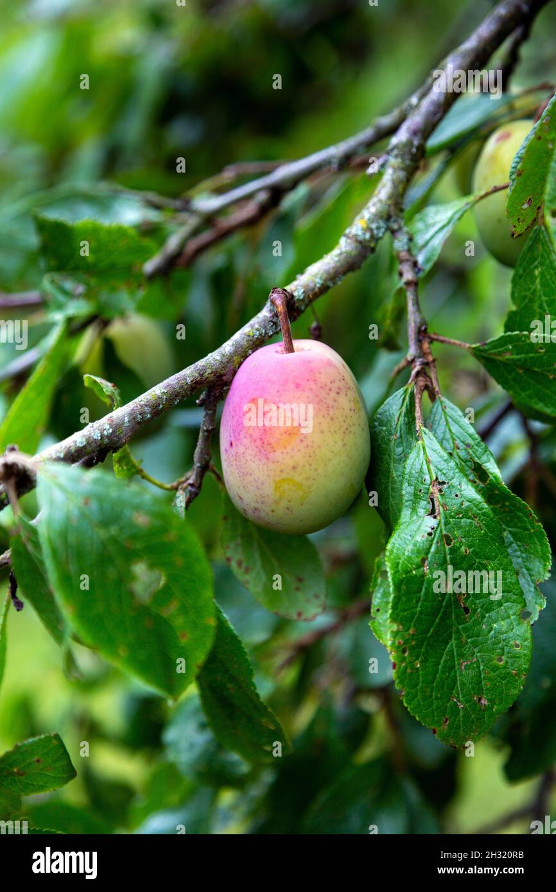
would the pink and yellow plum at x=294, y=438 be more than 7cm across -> no
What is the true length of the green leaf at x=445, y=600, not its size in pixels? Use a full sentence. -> The longest measurement of the green leaf at x=445, y=600 is around 6.8cm.
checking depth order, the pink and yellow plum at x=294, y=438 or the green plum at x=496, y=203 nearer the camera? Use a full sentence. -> Of the pink and yellow plum at x=294, y=438 and the green plum at x=496, y=203, the camera is closer to the pink and yellow plum.
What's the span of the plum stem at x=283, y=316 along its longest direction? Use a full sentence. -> The longest measurement of the plum stem at x=283, y=316 is around 1.6cm.
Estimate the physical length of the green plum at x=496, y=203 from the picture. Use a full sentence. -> At its longest, the green plum at x=496, y=203 measures roughly 3.8cm.
